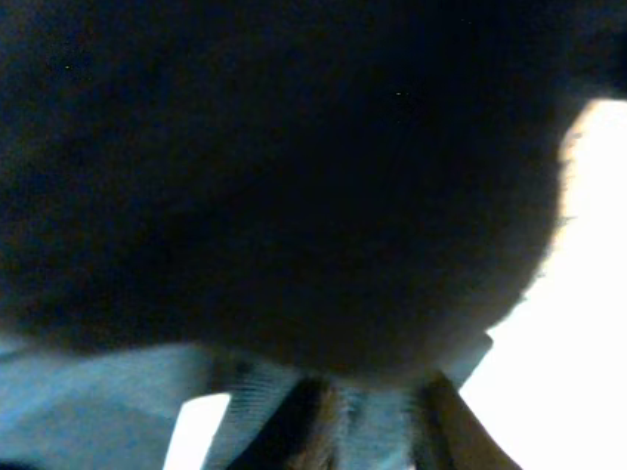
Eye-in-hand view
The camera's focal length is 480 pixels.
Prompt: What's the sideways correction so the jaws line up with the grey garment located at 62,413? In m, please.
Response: left by 0.084 metres

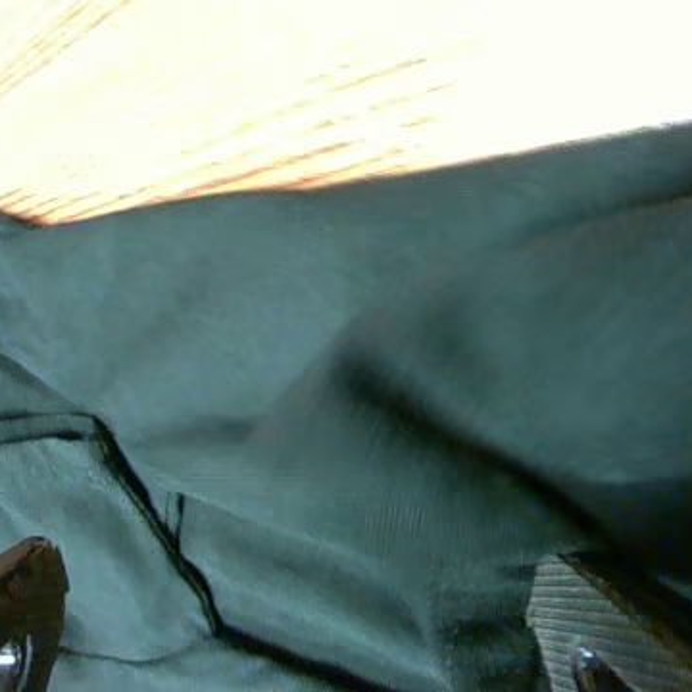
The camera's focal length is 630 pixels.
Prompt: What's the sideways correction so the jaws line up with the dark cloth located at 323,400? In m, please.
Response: right by 0.006 metres

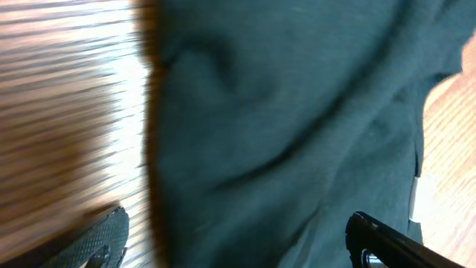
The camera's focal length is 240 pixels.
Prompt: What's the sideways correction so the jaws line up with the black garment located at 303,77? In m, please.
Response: right by 0.038 metres

